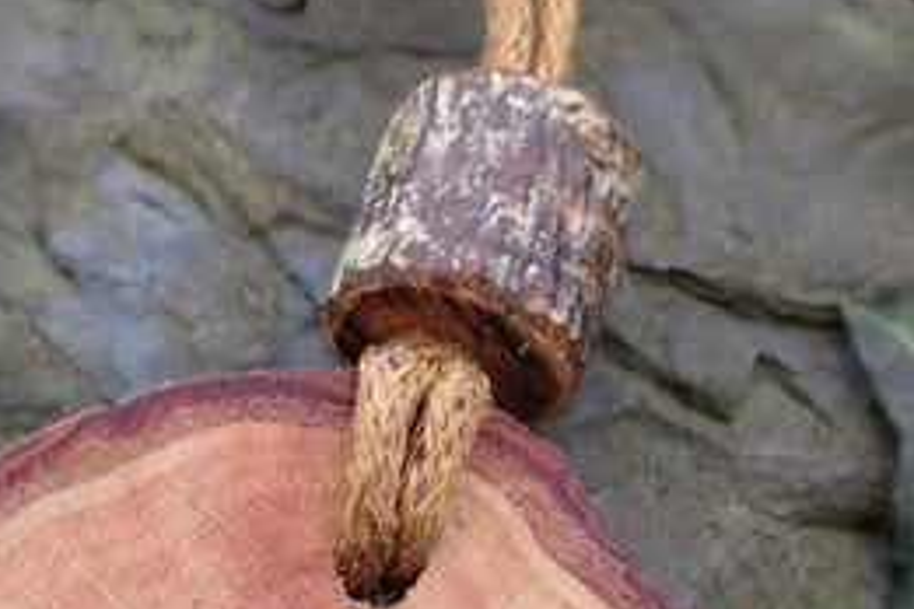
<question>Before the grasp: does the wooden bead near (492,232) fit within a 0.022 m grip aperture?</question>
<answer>Yes.</answer>
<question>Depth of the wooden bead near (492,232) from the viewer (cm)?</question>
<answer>Depth: 13.1 cm.</answer>
